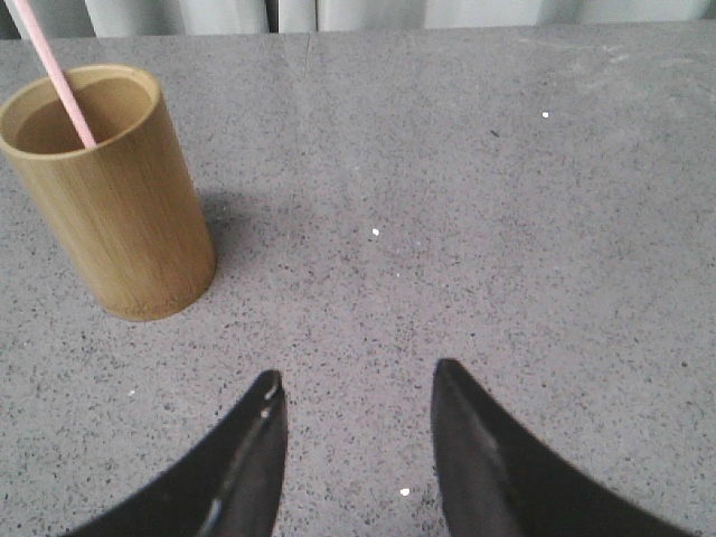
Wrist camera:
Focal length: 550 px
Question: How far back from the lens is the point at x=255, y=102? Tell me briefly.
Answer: The z-distance from the camera to the point at x=255, y=102 is 19.9 inches.

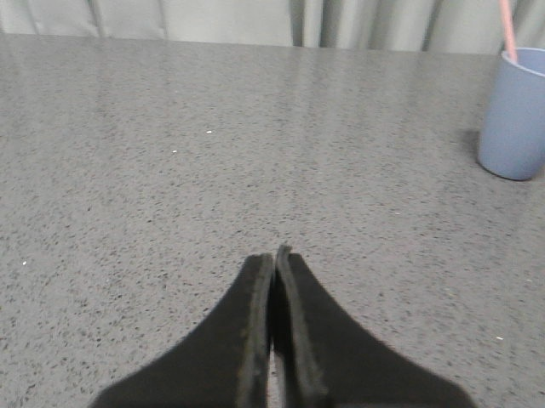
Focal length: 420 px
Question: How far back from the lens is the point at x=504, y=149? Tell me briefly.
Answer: The z-distance from the camera to the point at x=504, y=149 is 15.1 inches.

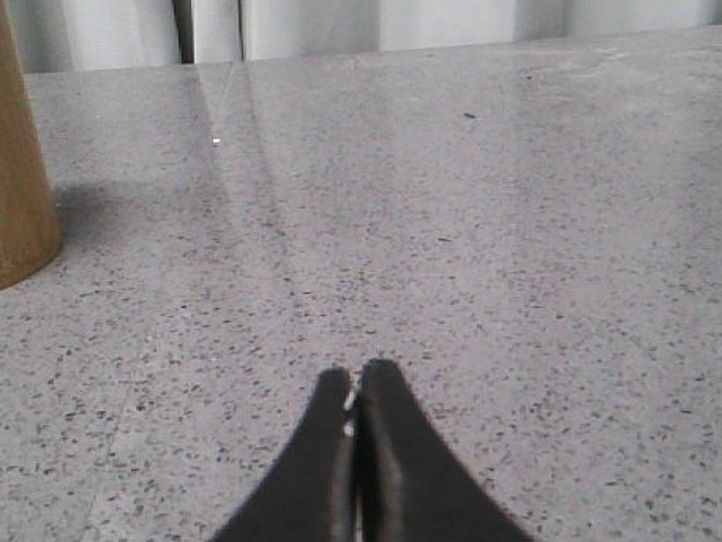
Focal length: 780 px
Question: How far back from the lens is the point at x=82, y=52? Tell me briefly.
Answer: The z-distance from the camera to the point at x=82, y=52 is 25.8 inches.

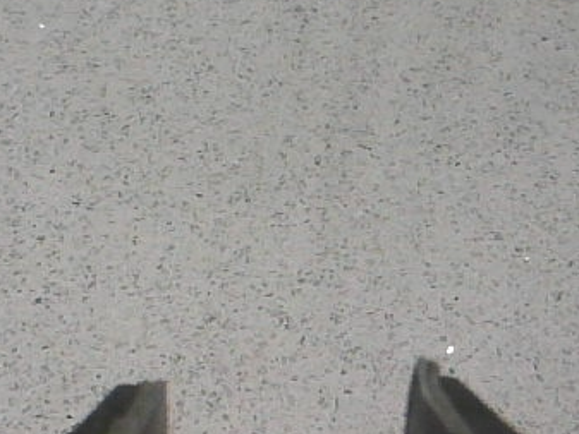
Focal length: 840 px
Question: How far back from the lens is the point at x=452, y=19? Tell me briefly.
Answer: The z-distance from the camera to the point at x=452, y=19 is 17.2 inches.

